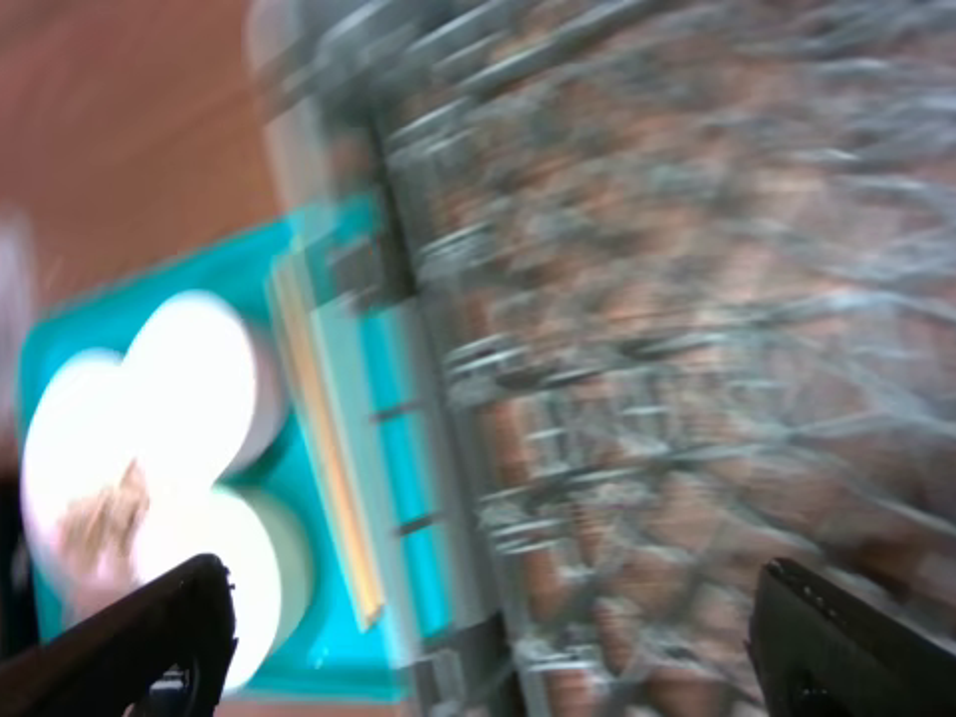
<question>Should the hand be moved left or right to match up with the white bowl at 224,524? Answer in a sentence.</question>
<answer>With the gripper as reference, the white bowl at 224,524 sits to the left.</answer>
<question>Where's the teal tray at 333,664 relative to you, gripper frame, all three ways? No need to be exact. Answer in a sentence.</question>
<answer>The hand-frame displacement from the fingertips to the teal tray is 4 in left, 11 in down and 9 in forward.</answer>
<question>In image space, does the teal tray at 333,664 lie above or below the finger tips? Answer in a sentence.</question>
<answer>The teal tray at 333,664 appears below the finger tips in the photo.</answer>
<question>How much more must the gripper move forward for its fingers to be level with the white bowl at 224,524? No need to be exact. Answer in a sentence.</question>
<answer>Moving straight along its axis, the tool tip reaches the level of the white bowl at 224,524 after 10 in.</answer>
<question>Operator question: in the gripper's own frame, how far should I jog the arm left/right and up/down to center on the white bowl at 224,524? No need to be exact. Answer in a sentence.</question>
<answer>The alignment correction needed for the white bowl at 224,524 in the gripper frame is 7 in left and 8 in down.</answer>
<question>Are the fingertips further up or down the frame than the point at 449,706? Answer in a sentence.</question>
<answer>The fingertips are further up in the frame.</answer>
